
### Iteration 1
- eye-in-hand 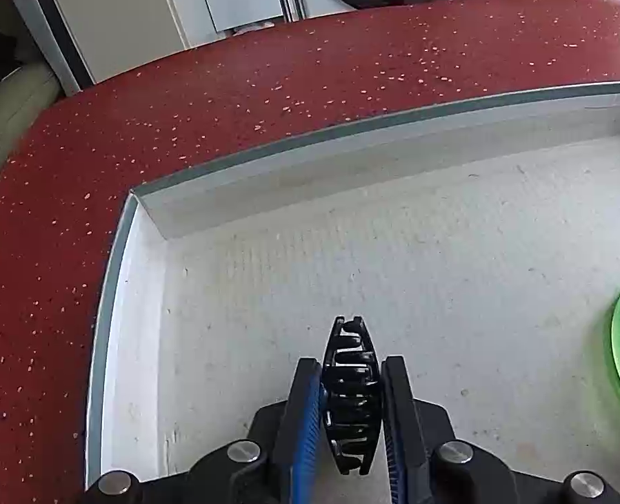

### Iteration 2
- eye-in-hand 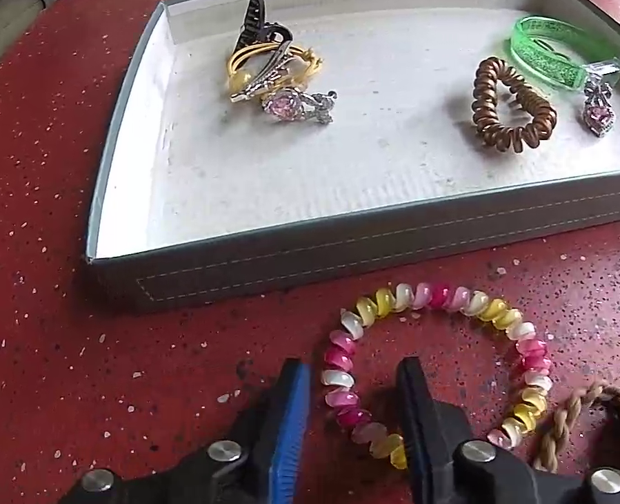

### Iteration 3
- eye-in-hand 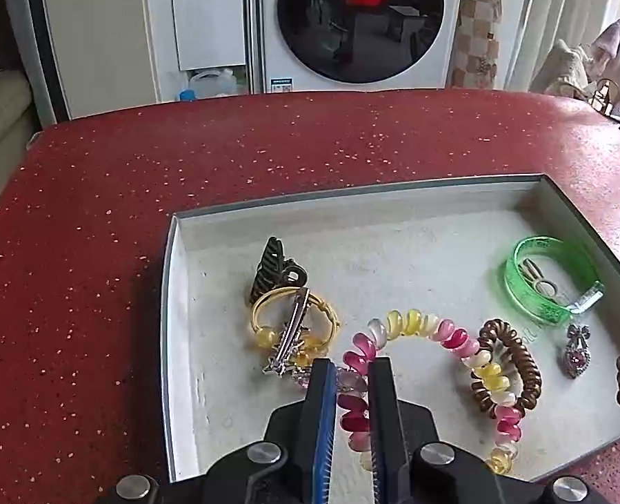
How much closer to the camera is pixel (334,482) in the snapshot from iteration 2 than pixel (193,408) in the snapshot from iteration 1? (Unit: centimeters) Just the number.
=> 3.6
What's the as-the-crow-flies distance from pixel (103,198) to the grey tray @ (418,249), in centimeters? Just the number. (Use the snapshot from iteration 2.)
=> 11.0
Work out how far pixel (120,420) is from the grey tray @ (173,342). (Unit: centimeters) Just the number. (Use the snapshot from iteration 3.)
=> 5.6
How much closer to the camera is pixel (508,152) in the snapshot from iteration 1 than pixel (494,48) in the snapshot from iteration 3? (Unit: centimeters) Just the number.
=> 104.1
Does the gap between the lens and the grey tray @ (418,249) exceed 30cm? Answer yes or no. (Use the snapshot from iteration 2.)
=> no
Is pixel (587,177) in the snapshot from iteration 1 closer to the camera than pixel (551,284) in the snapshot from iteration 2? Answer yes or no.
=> no
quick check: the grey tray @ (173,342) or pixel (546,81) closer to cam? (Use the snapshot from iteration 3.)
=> grey tray @ (173,342)
